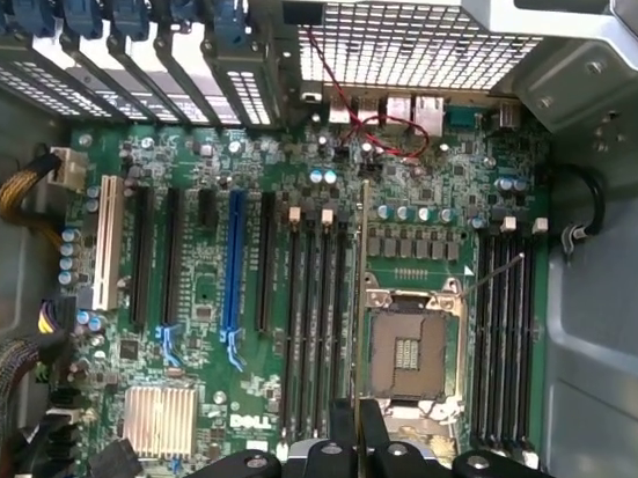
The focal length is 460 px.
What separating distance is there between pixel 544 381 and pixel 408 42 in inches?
9.12

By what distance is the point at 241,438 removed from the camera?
299mm

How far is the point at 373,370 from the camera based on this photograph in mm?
299

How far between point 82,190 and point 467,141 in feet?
0.852

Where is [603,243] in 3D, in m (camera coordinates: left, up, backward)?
(-0.160, -0.003, -0.254)

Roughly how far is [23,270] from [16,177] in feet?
0.222

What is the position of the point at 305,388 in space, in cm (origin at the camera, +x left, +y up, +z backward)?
(0.9, -9.8, -29.7)

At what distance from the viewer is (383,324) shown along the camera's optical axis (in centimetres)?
30.1

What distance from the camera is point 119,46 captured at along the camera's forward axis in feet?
0.647

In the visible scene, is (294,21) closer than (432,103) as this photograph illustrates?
Yes

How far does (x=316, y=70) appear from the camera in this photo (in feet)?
0.834

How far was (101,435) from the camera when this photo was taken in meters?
0.299

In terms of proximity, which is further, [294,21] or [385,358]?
[385,358]

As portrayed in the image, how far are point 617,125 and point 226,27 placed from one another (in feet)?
0.637

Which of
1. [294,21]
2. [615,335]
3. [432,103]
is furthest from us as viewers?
[432,103]

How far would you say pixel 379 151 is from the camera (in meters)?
0.293

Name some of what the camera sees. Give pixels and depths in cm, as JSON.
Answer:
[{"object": "motherboard", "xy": [251, 423], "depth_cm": 29.9}]

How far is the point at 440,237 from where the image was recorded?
304 mm
